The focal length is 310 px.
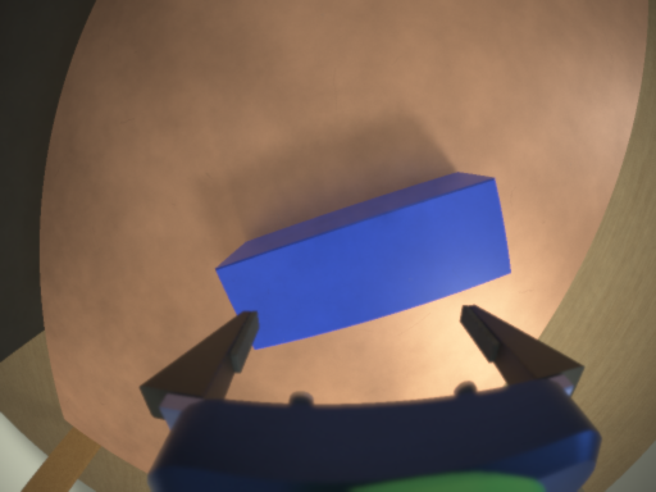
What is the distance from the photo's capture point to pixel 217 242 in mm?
218

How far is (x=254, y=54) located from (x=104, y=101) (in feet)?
0.452

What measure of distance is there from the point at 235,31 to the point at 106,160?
0.147 metres

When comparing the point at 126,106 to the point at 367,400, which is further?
the point at 367,400

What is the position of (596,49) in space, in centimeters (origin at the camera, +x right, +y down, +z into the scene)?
(22.9, -16.8, 15.2)

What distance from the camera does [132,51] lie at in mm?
179

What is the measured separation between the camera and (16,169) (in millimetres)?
293

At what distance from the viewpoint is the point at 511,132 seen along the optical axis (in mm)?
183

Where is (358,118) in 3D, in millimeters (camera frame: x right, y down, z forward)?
(20, -83, 189)

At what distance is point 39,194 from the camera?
363 millimetres

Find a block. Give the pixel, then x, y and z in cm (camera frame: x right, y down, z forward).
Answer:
[370,259], at (2.2, 0.7, 15.4)

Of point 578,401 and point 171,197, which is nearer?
point 171,197

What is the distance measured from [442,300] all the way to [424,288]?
0.076m

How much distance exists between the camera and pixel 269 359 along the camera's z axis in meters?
0.245

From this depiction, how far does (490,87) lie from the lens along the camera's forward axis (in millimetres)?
175

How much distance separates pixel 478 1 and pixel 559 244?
7.83 inches

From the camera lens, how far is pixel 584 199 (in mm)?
190

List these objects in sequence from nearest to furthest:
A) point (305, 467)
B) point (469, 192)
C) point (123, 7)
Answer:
point (305, 467)
point (469, 192)
point (123, 7)
